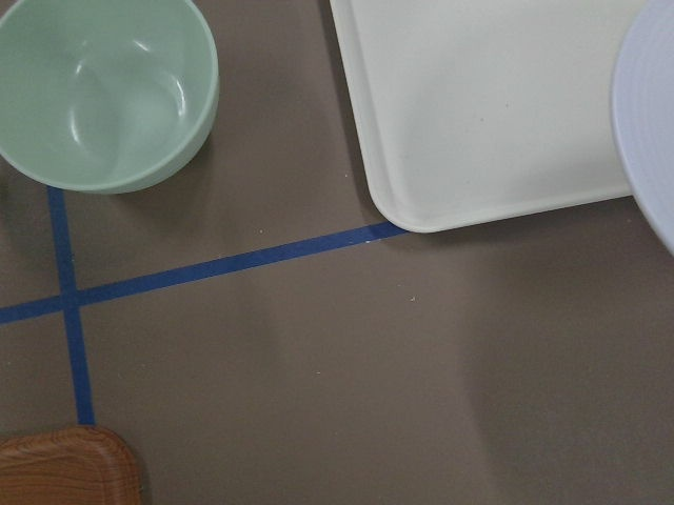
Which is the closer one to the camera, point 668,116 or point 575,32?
point 668,116

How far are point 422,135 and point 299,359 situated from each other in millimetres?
163

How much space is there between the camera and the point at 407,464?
0.29 meters

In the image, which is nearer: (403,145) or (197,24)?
(197,24)

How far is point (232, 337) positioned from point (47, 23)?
0.715ft

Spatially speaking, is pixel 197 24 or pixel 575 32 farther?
pixel 575 32

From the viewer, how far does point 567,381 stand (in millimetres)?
294

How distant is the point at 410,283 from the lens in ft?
1.00

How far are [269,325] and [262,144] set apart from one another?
0.387 ft

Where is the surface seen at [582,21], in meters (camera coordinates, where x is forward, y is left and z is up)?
(0.330, -0.167, 0.158)

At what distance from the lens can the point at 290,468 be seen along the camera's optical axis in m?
0.29

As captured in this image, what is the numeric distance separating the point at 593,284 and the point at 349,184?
165mm

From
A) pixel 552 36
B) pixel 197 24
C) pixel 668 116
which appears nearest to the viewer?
pixel 668 116

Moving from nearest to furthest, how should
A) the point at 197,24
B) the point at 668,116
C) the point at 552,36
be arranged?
the point at 668,116, the point at 197,24, the point at 552,36

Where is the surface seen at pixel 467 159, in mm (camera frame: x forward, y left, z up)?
(315, -84, 61)

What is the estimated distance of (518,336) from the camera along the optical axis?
0.980 feet

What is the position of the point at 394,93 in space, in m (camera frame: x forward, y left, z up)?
(0.323, -0.038, 0.107)

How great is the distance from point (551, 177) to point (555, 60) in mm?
82

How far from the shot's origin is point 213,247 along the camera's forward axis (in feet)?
1.02

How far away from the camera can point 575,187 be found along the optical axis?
31.0 cm

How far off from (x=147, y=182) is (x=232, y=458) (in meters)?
0.17

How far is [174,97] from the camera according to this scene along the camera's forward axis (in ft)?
1.03

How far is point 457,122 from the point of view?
319 mm
